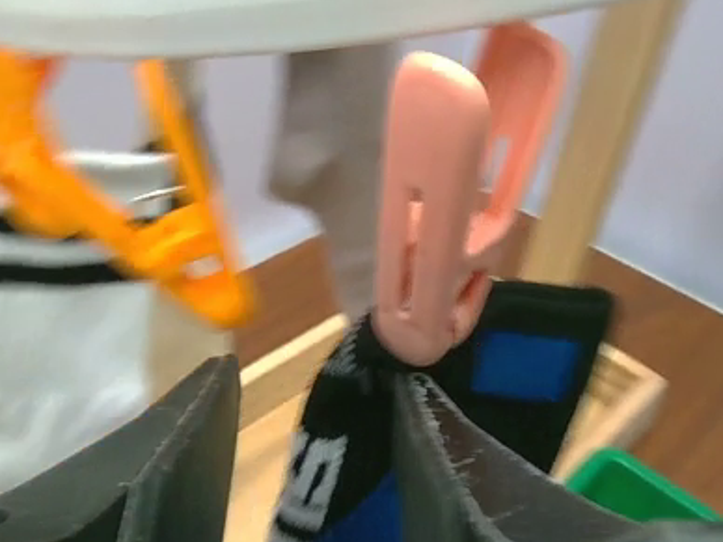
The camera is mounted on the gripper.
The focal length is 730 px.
Input: What lateral offset do the fingertips have to make up to be aligned with the pink peg at (427,209)? No need to be exact. Tell me briefly.
Output: Just about 0.02 metres to the right.
Input: Give a pixel on any sock, and its distance along the optical axis in metres.
Output: (353,531), 0.15 metres
